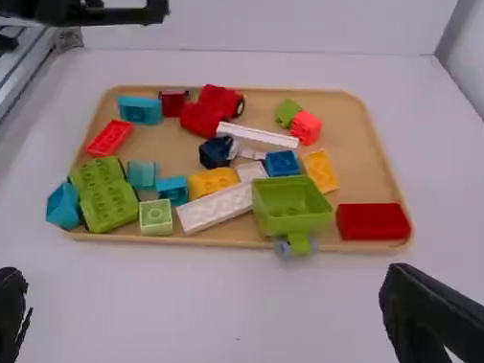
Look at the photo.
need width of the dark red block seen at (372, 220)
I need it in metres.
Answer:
0.038 metres
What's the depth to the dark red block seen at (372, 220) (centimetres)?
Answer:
37.8 centimetres
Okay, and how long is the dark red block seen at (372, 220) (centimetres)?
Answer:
7.1 centimetres
